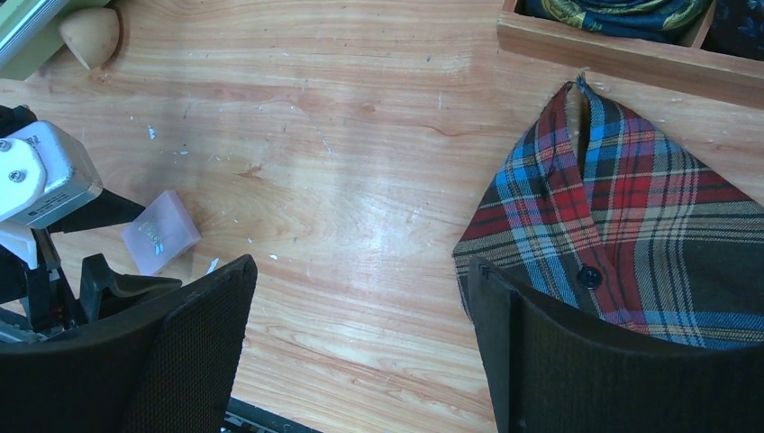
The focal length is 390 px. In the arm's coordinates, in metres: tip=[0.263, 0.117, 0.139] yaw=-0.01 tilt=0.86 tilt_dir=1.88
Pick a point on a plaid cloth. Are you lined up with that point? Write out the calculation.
Plaid cloth: pixel (632, 238)
Going straight down, the gripper lands at: (433, 231)
Gap right in the image ≈ 0.119 m
Gap up in the image ≈ 0.000 m
Image right, in the arm's axes = (cos(yaw), sin(yaw)) = (cos(-0.01), sin(-0.01)) = (1.000, -0.010)
Image up, in the arm's axes = (-sin(yaw), cos(yaw)) = (0.010, 1.000)
Move = gap right × image right + gap up × image up = 0.119 × (1.000, -0.010) + 0.000 × (0.010, 1.000) = (0.119, -0.001) m
Goal = tip + move = (0.263, 0.117) + (0.119, -0.001) = (0.382, 0.116) m
Length of the move = √(0.119² + (-0.001)²) = 0.119 m
Lined up (within 0.02 m)? 0.119 ≥ 0.02, so no
